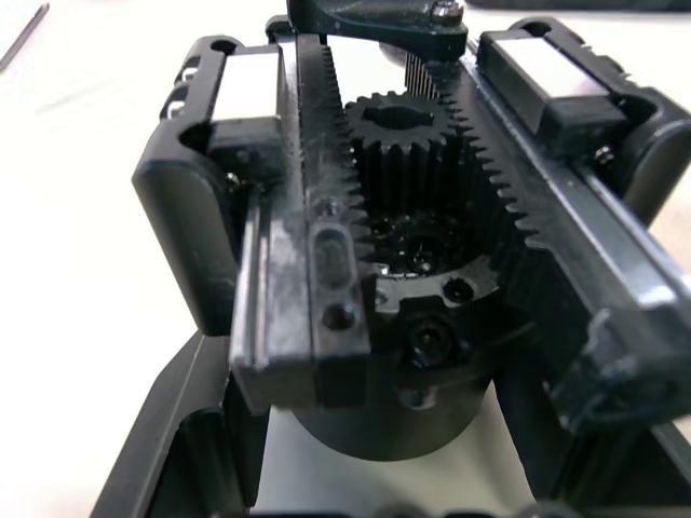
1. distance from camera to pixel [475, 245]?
Approx. 0.062 m
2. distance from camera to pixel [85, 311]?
Approx. 0.121 m
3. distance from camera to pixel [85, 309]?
Approx. 0.122 m
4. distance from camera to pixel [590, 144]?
Approx. 0.054 m
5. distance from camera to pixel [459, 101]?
Approx. 0.061 m
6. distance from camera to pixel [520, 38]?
Approx. 0.063 m
